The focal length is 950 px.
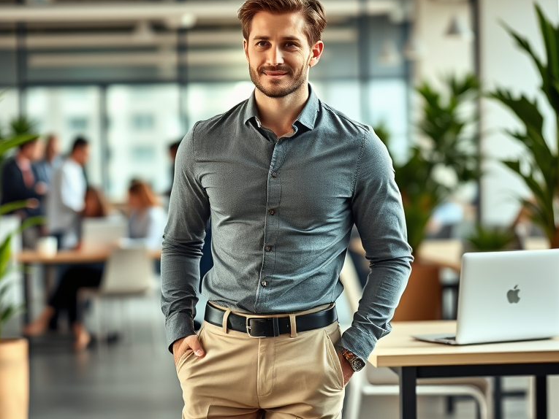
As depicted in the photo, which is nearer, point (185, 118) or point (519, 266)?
point (519, 266)

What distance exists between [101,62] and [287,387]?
10613 millimetres

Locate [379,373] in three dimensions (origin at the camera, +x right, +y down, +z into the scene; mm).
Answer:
(420, 689, 4011)

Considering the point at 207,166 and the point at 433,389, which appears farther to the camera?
the point at 433,389

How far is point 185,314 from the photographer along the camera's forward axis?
230 cm

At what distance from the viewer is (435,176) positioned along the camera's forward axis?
12248mm

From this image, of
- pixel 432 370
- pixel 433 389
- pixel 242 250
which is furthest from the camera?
pixel 433 389

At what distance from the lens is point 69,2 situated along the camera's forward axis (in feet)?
38.3

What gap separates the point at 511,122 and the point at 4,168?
18.2 ft

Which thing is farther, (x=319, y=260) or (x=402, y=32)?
(x=402, y=32)

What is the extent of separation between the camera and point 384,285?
7.33 ft

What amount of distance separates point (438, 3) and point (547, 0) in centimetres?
255

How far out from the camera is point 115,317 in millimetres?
9150

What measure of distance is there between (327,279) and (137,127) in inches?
412

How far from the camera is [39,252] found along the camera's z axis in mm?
7610

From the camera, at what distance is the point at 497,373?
2996 mm

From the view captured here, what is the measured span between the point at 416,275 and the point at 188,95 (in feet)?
23.1

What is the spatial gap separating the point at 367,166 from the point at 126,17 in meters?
8.97

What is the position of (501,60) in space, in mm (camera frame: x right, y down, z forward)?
(2467, -1653, 10591)

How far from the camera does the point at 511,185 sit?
414 inches

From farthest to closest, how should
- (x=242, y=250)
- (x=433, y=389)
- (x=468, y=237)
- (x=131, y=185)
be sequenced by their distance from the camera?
(x=131, y=185) > (x=468, y=237) > (x=433, y=389) > (x=242, y=250)

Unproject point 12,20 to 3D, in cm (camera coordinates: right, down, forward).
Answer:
(-321, -227, 1125)

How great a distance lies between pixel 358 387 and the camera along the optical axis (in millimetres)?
4062
